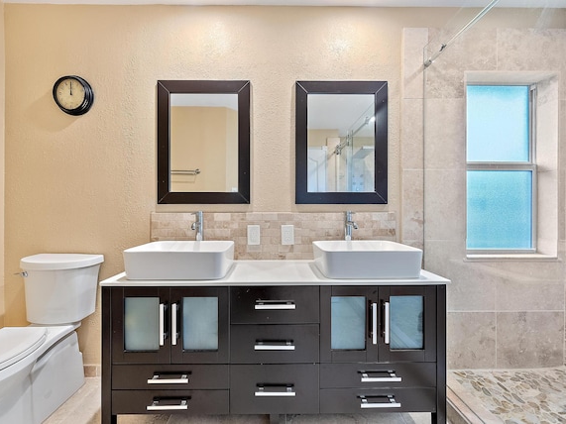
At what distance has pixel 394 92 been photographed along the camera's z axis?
193 centimetres

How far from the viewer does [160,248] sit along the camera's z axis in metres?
1.74

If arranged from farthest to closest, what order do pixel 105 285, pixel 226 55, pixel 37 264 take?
pixel 226 55
pixel 37 264
pixel 105 285

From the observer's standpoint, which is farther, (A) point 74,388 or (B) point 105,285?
(A) point 74,388

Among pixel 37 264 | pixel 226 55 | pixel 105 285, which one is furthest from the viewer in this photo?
pixel 226 55

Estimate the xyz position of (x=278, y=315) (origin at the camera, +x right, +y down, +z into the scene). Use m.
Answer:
(-0.03, 0.48, 1.38)

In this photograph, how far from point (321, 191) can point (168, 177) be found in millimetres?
979

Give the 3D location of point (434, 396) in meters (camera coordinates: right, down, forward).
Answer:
(0.71, 0.86, 1.41)

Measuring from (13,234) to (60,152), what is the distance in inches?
23.9

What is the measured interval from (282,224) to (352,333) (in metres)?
0.76

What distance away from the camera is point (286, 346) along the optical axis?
4.50ft

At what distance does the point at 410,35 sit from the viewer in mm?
1905

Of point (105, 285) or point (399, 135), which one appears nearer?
point (105, 285)

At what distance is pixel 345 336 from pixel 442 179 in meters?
1.13

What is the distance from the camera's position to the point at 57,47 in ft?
5.99

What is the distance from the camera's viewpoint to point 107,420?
1331mm

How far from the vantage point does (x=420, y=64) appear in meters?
1.91

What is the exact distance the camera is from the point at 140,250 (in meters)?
1.47

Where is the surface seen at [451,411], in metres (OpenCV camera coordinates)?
(0.86, 1.03, 1.55)

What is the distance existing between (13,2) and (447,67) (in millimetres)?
2732

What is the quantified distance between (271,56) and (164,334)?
1713mm

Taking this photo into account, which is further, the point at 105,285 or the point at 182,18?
the point at 182,18

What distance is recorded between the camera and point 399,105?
1927mm
